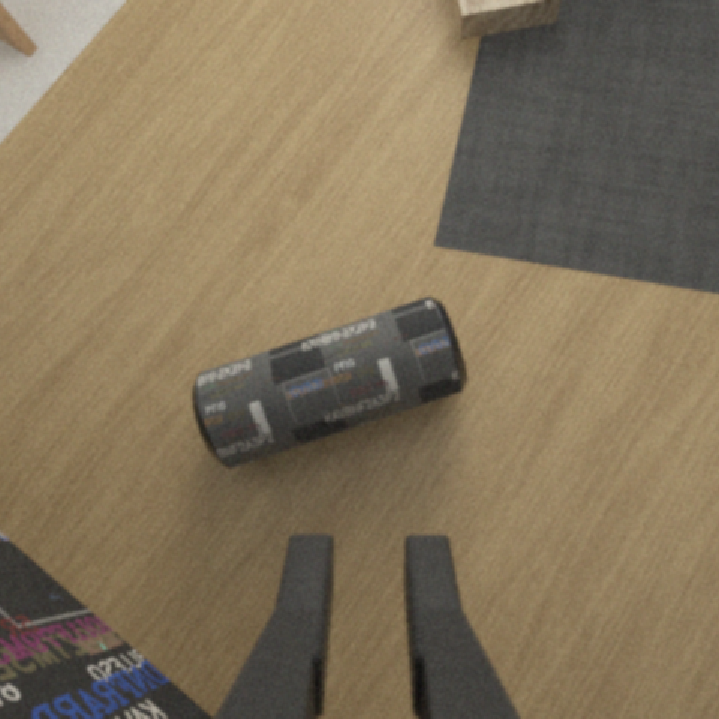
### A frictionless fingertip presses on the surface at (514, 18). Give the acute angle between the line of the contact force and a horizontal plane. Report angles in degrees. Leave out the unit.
0

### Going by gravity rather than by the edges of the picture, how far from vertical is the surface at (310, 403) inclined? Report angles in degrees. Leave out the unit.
59

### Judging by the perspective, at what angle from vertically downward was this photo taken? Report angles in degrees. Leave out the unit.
17

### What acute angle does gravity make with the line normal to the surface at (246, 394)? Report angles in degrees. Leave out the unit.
1

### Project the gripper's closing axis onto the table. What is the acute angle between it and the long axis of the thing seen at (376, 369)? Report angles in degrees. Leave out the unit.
18

